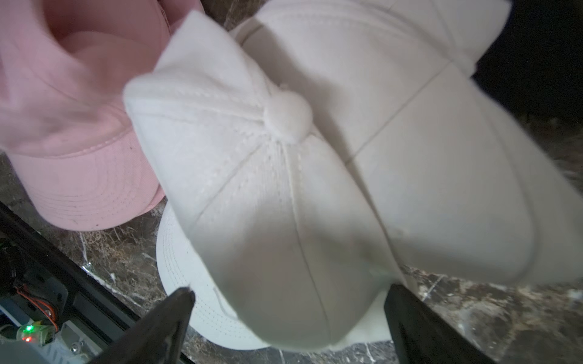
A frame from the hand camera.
Question: What forward advance puts the fingertips level with the brim at pixel <90, 191>?
1: 7.8cm
2: 4.8cm
Answer: 1: 7.8cm

Question: To get my fingers lined up with the brim at pixel <90, 191>, which way and how far do I move sideways?
1: left: 16.2cm
2: right: 16.2cm
Answer: 1: left: 16.2cm

